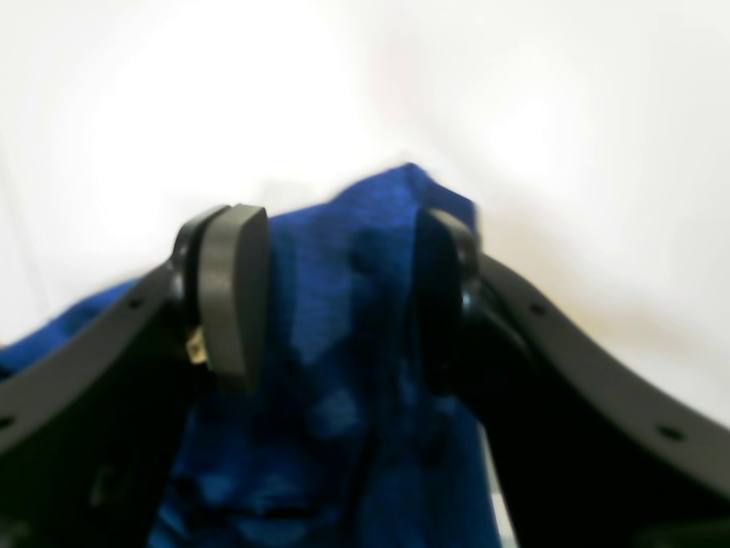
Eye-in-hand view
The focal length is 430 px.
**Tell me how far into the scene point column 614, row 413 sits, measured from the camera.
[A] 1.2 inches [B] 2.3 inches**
[B] 2.3 inches

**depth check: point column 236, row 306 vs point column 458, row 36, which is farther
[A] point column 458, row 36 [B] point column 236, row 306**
[A] point column 458, row 36

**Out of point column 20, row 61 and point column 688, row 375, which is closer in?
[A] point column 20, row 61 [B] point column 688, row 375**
[A] point column 20, row 61

